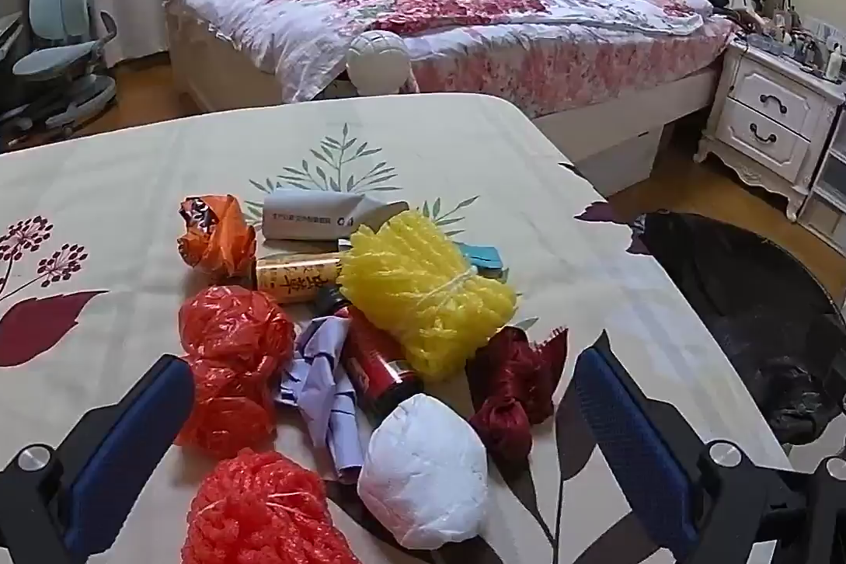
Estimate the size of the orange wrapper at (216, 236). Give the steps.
Real size ≈ 3.9 cm
Edges: (182, 236), (255, 236)
Size in the image = 255 − 182 = 73 px
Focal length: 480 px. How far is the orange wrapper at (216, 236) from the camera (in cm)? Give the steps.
Depth = focal length × real size ÷ size in the image = 480 × 3.9 ÷ 73 = 25.6 cm
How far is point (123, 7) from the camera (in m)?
2.315
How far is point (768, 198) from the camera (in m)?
1.482
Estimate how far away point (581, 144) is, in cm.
114.5
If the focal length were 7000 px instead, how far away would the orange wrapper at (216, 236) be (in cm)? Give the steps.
Depth = focal length × real size ÷ size in the image = 7000 × 3.9 ÷ 73 = 374.0 cm
